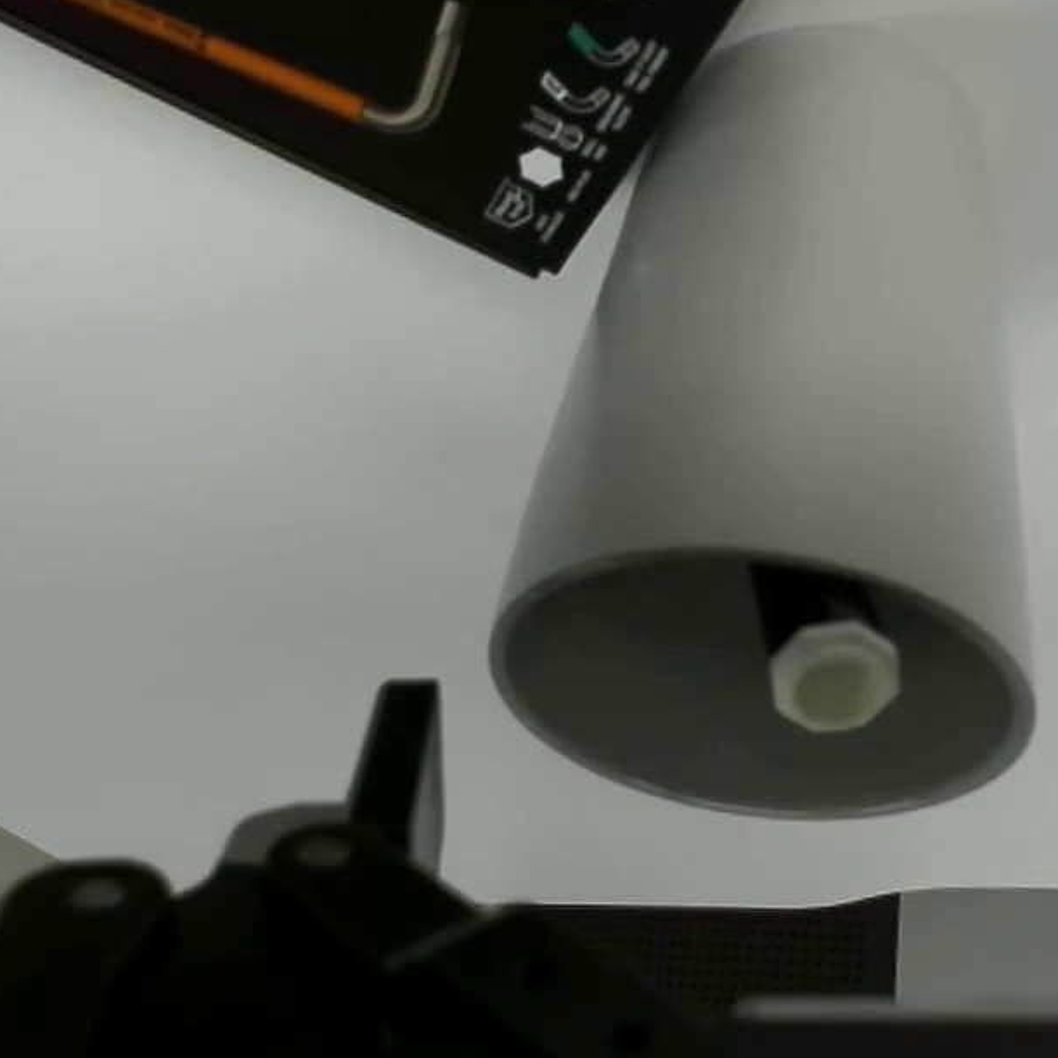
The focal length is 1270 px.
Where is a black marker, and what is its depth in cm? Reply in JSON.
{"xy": [833, 665], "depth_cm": 16.1}
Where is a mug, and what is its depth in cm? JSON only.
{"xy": [821, 333], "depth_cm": 18.7}
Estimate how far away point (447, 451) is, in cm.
36.8
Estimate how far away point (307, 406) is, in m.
0.362
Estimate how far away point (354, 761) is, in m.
0.578
